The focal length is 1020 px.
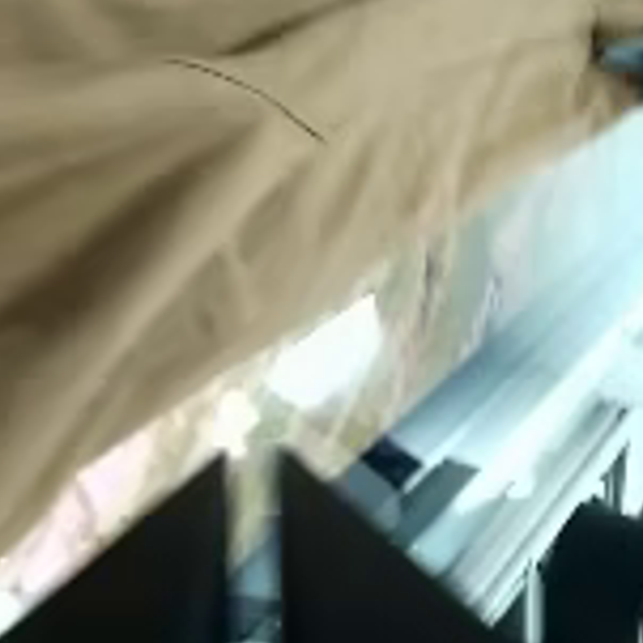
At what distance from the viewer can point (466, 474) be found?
64.6cm

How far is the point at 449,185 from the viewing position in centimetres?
51.7

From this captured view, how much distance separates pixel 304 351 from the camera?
445mm

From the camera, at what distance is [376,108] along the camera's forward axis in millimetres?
438

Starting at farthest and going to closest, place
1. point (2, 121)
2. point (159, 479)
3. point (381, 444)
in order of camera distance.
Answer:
point (381, 444) → point (159, 479) → point (2, 121)

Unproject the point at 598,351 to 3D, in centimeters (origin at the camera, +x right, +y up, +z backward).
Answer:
(21.4, -2.3, -81.2)

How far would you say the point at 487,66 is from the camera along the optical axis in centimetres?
52.5

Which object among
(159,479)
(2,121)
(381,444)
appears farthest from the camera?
(381,444)

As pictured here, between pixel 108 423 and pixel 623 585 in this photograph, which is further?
pixel 623 585

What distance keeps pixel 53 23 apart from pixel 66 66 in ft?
0.039

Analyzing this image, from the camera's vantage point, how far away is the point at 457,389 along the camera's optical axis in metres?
0.622

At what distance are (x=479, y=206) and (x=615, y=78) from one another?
202 mm

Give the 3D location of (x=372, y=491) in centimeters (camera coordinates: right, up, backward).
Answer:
(2.8, -9.3, -56.1)

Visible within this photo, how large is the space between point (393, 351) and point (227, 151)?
0.657 ft

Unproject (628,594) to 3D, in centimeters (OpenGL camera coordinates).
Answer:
(20.9, -18.7, -71.6)

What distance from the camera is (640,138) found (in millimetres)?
785

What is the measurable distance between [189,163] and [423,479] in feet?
1.103

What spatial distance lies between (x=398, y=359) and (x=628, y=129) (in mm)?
327

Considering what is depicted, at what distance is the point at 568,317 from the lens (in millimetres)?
760

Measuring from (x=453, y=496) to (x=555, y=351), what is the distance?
177 millimetres

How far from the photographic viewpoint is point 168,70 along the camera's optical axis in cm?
31.7

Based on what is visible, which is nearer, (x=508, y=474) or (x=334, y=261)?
(x=334, y=261)

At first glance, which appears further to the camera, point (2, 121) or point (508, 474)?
point (508, 474)
